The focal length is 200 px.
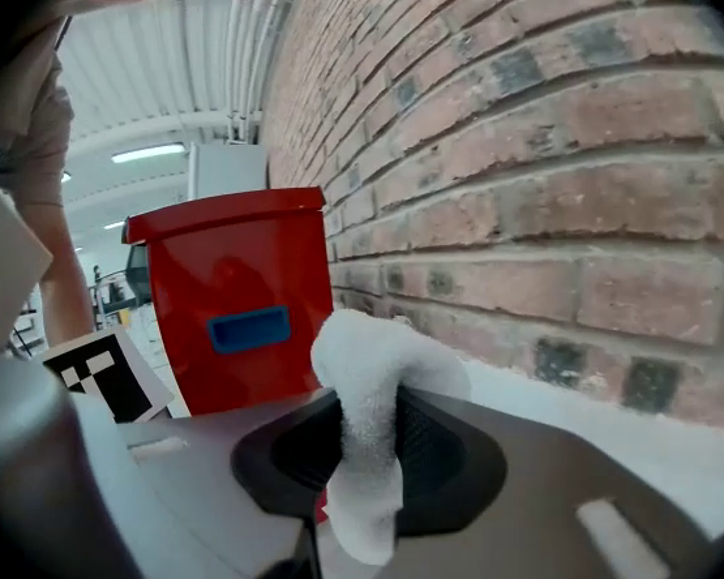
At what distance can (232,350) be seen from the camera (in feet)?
0.598

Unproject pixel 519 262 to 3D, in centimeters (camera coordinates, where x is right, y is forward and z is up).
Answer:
(12.6, 13.1, 2.2)

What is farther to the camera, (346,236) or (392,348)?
(346,236)

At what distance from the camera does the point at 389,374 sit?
0.082 meters

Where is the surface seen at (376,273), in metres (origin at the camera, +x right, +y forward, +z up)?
(0.023, 0.323, 0.027)

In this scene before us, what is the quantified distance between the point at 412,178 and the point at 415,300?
0.504 feet

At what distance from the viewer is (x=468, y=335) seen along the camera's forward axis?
184 mm

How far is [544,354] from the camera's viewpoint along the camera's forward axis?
117 mm

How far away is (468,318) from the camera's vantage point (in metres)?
0.182

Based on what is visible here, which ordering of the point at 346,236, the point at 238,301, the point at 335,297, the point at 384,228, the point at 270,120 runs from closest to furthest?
the point at 238,301 < the point at 384,228 < the point at 346,236 < the point at 335,297 < the point at 270,120

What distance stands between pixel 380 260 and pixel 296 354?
7.22 inches

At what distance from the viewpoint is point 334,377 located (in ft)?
0.297

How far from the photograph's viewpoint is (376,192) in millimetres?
280

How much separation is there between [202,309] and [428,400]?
0.211m

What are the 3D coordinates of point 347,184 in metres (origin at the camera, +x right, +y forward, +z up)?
(-0.029, 0.351, 0.200)

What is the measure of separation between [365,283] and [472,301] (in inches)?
8.44

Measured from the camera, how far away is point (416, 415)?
0.227 ft

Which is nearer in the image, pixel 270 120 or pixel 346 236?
pixel 346 236

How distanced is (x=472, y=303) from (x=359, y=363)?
0.144 metres

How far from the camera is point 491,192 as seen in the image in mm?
140

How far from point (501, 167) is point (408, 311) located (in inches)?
7.88

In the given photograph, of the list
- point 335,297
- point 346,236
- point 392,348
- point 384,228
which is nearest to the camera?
point 392,348

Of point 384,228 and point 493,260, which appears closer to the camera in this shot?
point 493,260
